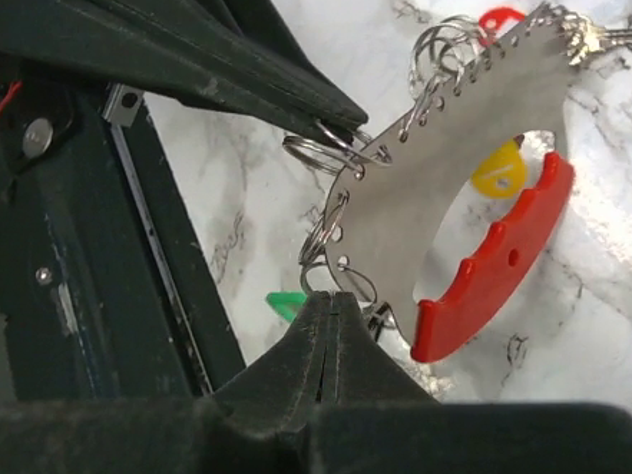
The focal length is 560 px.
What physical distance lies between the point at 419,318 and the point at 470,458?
0.152 metres

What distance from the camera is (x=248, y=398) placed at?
8.2 centimetres

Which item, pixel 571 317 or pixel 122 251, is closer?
pixel 571 317

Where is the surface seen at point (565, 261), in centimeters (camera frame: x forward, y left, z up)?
(22.9, -10.5, -1.0)

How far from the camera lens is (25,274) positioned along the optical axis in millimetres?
390

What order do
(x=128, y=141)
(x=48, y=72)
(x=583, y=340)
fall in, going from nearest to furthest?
1. (x=48, y=72)
2. (x=583, y=340)
3. (x=128, y=141)

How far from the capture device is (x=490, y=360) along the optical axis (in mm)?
236

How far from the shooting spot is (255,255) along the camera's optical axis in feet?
1.006

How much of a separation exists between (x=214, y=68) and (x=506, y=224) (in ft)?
0.387

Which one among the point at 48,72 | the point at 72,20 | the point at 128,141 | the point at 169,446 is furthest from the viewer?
the point at 128,141

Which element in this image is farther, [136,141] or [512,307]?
[136,141]

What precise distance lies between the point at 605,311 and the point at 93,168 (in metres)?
0.322

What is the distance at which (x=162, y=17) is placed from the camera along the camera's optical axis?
135 mm

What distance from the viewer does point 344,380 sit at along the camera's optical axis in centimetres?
8.8

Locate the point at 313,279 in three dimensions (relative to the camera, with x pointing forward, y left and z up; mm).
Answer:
(284, 1, -22)

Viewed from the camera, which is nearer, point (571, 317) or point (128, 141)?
point (571, 317)

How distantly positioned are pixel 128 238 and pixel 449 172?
0.237 metres

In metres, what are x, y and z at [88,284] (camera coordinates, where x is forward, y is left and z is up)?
(0.363, 0.142, -0.030)

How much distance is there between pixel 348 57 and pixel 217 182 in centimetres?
10.3

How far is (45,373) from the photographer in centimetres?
36.1

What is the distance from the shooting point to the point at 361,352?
0.327ft

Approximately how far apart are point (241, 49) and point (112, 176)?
0.869ft

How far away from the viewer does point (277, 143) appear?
31.5 centimetres
